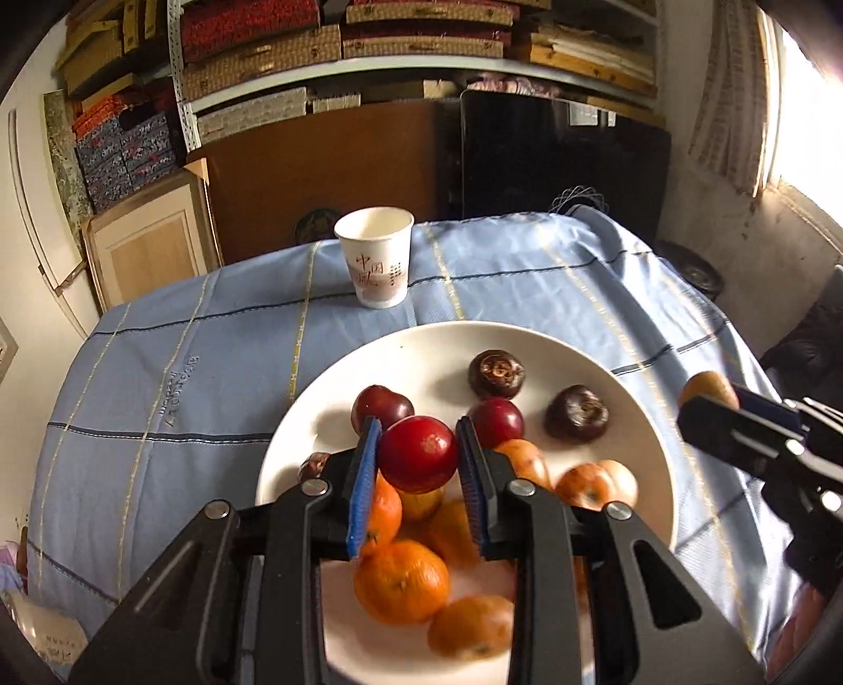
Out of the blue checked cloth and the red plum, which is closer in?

The red plum.

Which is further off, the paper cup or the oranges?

The paper cup.

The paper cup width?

6.0 cm.

